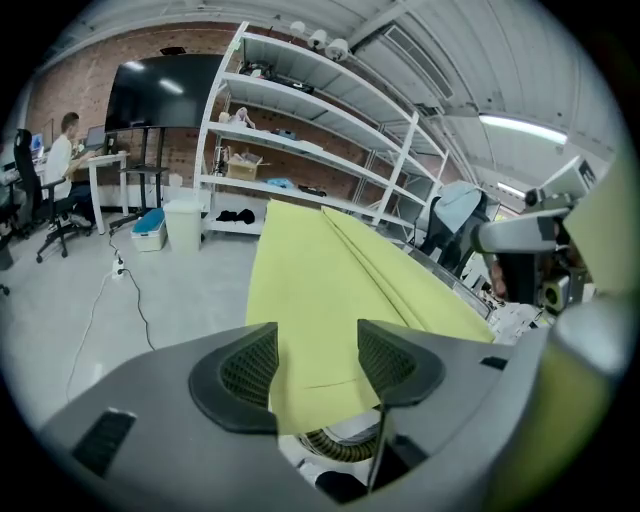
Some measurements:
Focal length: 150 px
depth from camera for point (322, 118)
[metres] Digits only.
1.31

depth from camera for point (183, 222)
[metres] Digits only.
0.91

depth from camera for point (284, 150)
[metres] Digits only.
1.60

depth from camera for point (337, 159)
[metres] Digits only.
1.27

